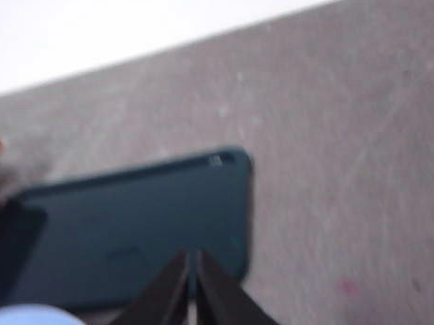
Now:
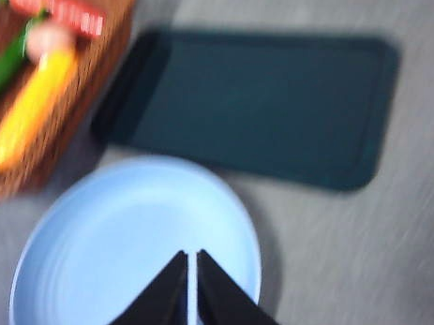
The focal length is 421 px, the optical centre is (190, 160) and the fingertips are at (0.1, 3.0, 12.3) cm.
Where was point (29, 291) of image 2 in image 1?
out of view
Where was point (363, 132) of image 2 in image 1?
[230, 227]
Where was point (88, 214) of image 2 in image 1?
out of view
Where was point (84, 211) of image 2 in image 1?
out of view
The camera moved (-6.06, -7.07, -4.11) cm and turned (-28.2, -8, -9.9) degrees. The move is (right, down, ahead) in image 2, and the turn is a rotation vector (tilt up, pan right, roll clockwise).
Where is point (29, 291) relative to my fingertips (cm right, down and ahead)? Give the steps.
In image 1: out of view, so can't triangulate
Estimated depth ≈ 34.5 cm
Right of the camera = (x - centre x) * depth / focal length = (29 - 190) * 34.5 / 421 = -13.2 cm
Down from the camera = (y - centre y) * depth / focal length = (291 - 160) * 34.5 / 421 = 10.7 cm
Offset = (right, down, depth) - fingertips = (-13.2, 10.7, 34.5) - (0.1, 3.0, 12.3) = (-13.3, 7.7, 22.2) cm
Would the fingertips close on that exact spot? no
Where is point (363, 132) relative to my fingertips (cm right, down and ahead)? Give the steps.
In image 1: (230, 227)
Lens distortion: small
Corrected for the turn = (230, 227) rotated by (28.2, 8, 9.9) degrees = (300, 26)
Shift in y = 26 - 132 = -106 px
Pixels from centre = 26 - 160 = -134 px
Depth = (focal length * move down - pixels from centre * move ahead) / shift = (421 * (-7.07) - (-134) * (-4.11)) / (-106) = (-2976.47 - 550.74) / (-106) = -3527.21 / (-106) = 33.3 cm
Right of the camera = (x - centre x) * depth / focal length = (363 - 190) * 33.3 / 421 = 13.7 cm
Down from the camera = (y - centre y) * depth / focal length = (132 - 160) * 33.3 / 421 = -2.2 cm
Offset = (right, down, depth) - fingertips = (13.7, -2.2, 33.3) - (0.1, 3.0, 12.3) = (13.6, -5.2, 21.0) cm
Would the fingertips close on that exact spot? no
